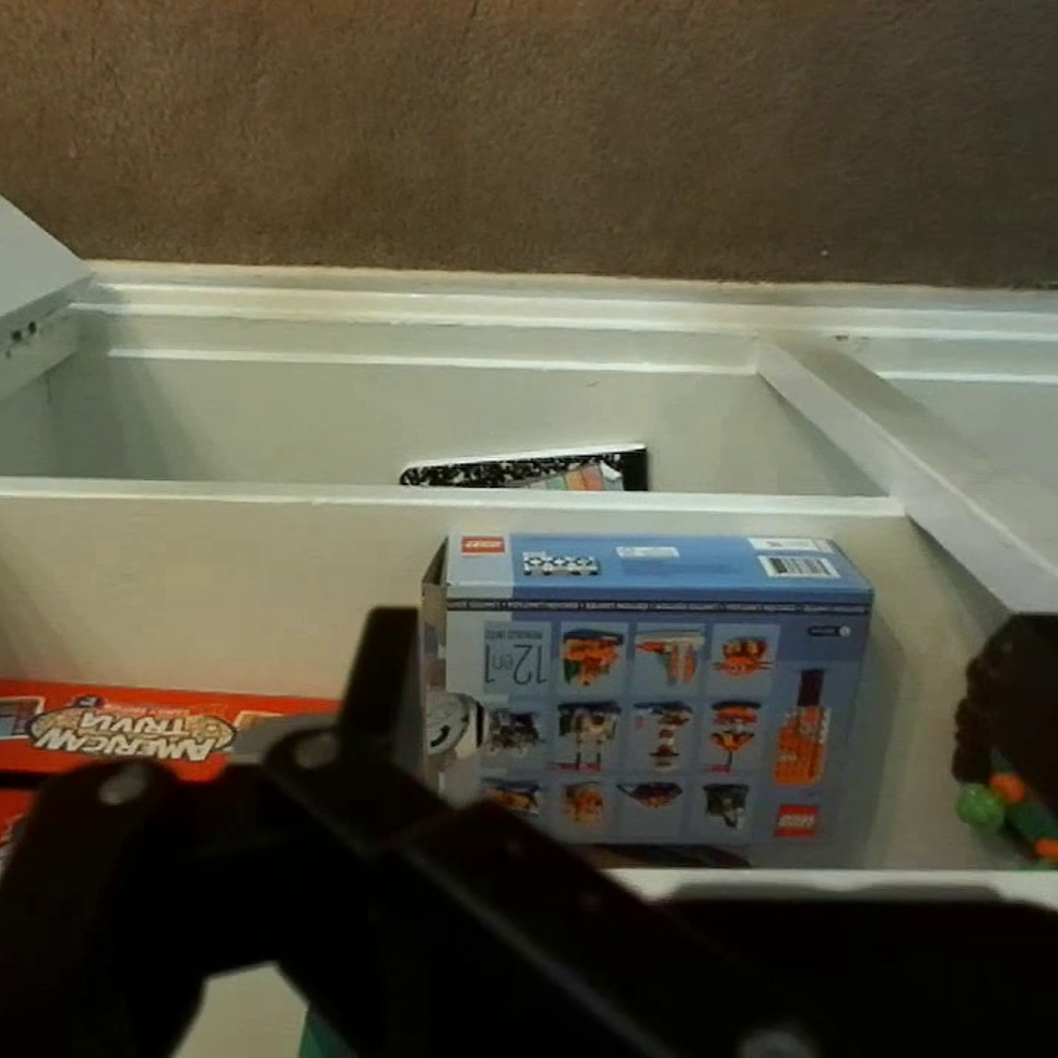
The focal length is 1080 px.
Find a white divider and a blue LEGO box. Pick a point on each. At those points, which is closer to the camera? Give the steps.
White divider: at (1024, 529), depth ≈ 42.4 cm
Blue LEGO box: at (686, 704), depth ≈ 48.5 cm
Compare the depths: 42.4 < 48.5
Closer to the camera: white divider
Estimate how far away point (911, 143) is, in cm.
81.9
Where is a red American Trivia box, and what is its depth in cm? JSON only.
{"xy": [97, 726], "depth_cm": 50.6}
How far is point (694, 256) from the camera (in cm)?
85.5
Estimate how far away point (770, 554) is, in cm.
49.7
